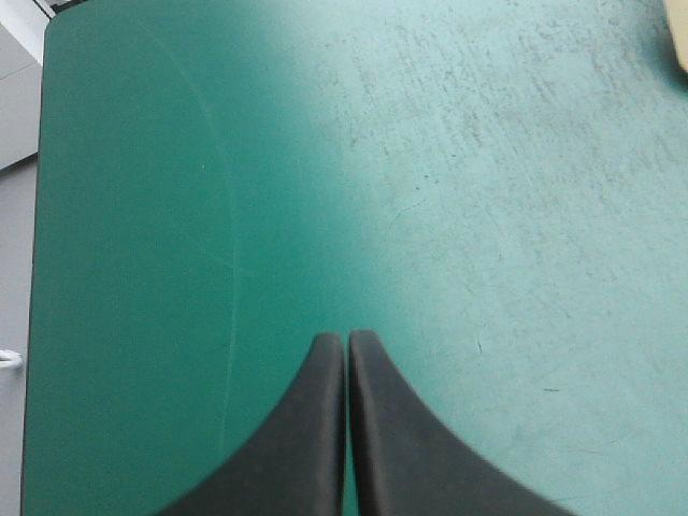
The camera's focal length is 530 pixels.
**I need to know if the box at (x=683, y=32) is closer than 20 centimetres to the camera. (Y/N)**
N.

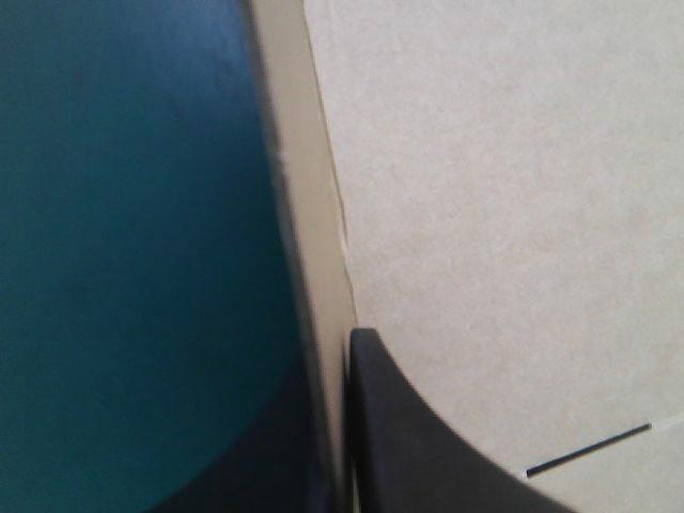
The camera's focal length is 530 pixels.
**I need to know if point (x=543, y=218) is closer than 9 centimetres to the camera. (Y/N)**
N.

